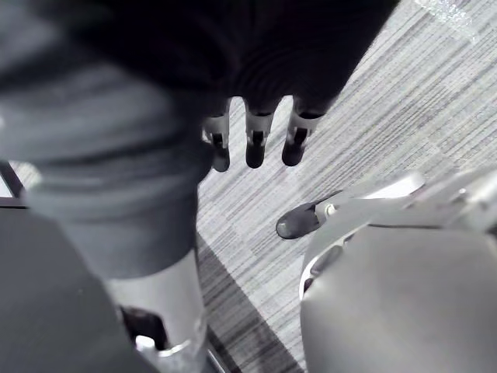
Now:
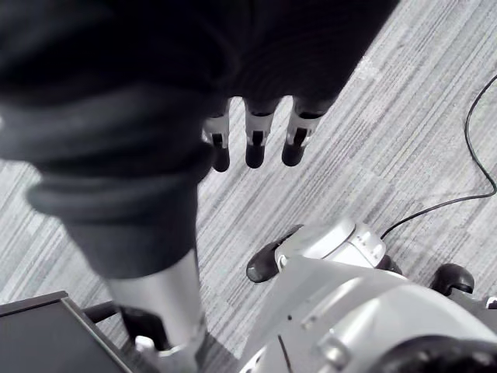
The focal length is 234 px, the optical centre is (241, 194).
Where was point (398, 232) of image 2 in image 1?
hidden
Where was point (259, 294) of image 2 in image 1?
[284, 250]
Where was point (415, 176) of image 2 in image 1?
[485, 160]
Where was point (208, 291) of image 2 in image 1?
[235, 237]
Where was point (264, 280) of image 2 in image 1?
[292, 237]
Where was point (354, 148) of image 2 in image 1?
[425, 117]
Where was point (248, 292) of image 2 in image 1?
[273, 246]
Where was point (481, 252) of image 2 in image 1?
out of view
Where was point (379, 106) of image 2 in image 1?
[466, 73]
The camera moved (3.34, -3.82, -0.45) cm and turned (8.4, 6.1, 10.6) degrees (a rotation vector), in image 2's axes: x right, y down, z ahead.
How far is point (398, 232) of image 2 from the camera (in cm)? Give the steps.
Same point in image 1: hidden, so can't triangulate
Estimated depth ~ 52.0 cm
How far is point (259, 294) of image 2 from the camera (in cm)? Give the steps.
Same point in image 1: (284, 250)
Lens distortion: small
With the camera's turn undone = (284, 250) rotated by (-8.4, -6.1, -10.6) degrees = (273, 279)
Shift in y = 279 - 294 = -15 px
Pixels from centre = 279 - 194 = 85 px
Depth = (focal length * move down - pixels from centre * move ahead) / shift = (234 * (-3.82) - 85 * (-0.45)) / (-15) = (-893.88 - (-38.25)) / (-15) = -855.63 / (-15) = 57.0 cm
